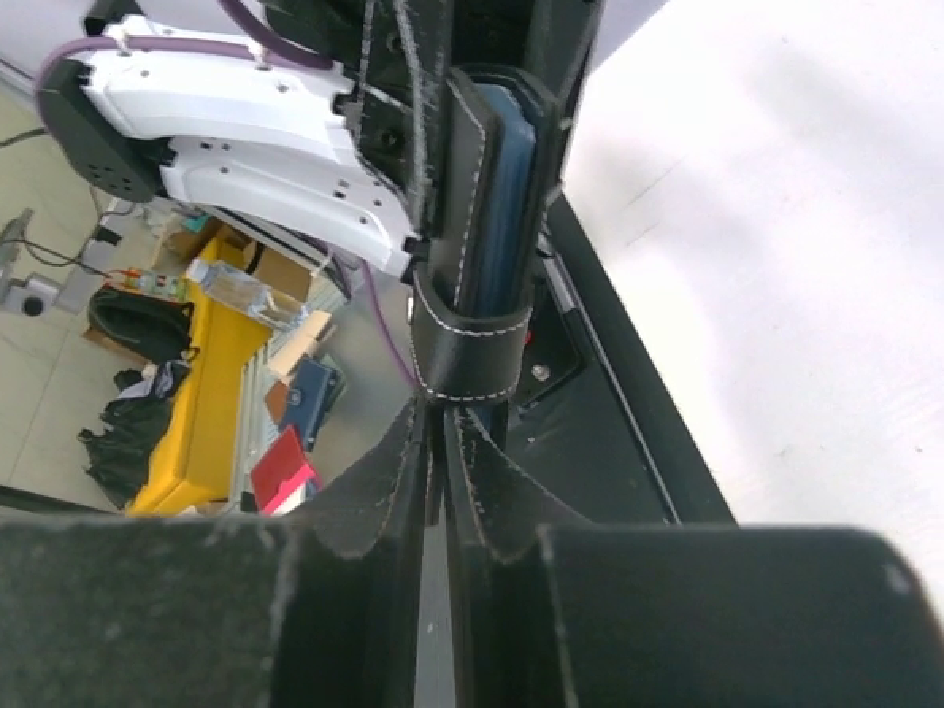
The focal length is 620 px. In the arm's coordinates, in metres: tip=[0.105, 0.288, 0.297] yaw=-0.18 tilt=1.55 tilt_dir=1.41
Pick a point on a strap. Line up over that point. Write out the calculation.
Strap: pixel (472, 356)
Going straight down, the gripper lands at: (851, 612)
Gap right in the image ≈ 0.024 m (measured in the arm's xy plane; from this camera angle, the point appears left of the landing spot)
Gap up in the image ≈ -0.003 m
Image right, in the arm's axes = (cos(yaw), sin(yaw)) = (cos(-0.18), sin(-0.18)) = (0.984, -0.179)
Image up, in the arm's axes = (-sin(yaw), cos(yaw)) = (0.179, 0.984)
Move = gap right · image right + gap up · image up = 0.024 · (0.984, -0.179) + (-0.003) · (0.179, 0.984) = (0.023, -0.007) m
Goal = tip + move = (0.105, 0.288) + (0.023, -0.007) = (0.128, 0.281) m
Length of the move = √(0.023² + (-0.007)²) = 0.024 m
Lined up before the move (within 0.02 m)? 0.024 ≥ 0.02, so no
